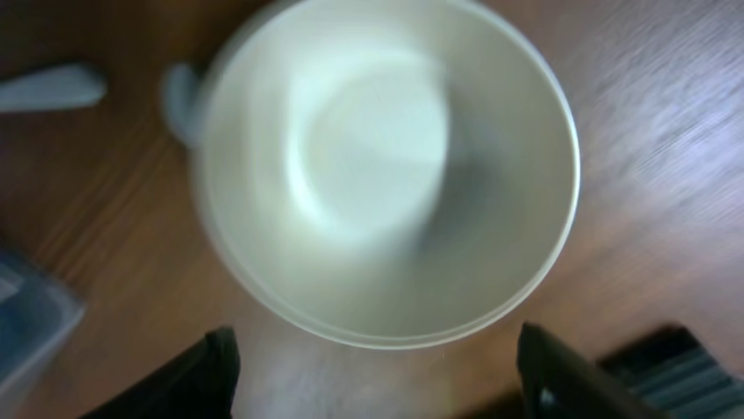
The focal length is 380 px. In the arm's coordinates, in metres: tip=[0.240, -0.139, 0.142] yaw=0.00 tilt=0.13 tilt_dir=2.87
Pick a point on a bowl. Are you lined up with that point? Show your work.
Bowl: at (386, 153)
Going straight down, the gripper lands at: (399, 170)
Offset right in the image ≈ -0.009 m
Offset up in the image ≈ 0.011 m
Image right, in the arm's axes = (cos(yaw), sin(yaw)) = (cos(0.00), sin(0.00)) = (1.000, 0.000)
Image up, in the arm's axes = (-sin(yaw), cos(yaw)) = (0.000, 1.000)
Move = offset right × image right + offset up × image up = -0.009 × (1.000, 0.000) + 0.011 × (0.000, 1.000) = (-0.009, 0.011) m
Target = tip + move = (0.240, -0.139) + (-0.009, 0.011) = (0.231, -0.128) m
Length of the move = √((-0.009)² + 0.011²) = 0.014 m
Lined up (within 0.02 m)? 0.014 < 0.02, so yes
